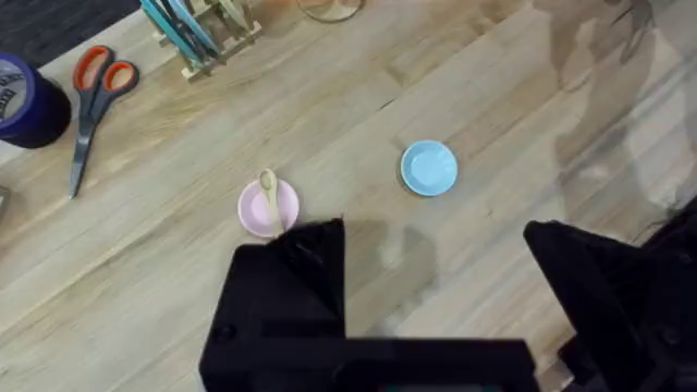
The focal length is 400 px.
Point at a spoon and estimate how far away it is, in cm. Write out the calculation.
Location: (267, 178)
Opposite edges: (266, 169), (274, 229)
Apparent size = sqrt((274 - 266)^2 + (229 - 169)^2) = 61 px
Real size: about 8.1 cm
Distance = focal length * real size / apparent size = 400 * 8.1 / 61 = 53.1 cm
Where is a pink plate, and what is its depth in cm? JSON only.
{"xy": [253, 205], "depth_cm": 52.6}
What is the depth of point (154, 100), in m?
0.542
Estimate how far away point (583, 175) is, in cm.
57.4
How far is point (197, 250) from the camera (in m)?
0.516
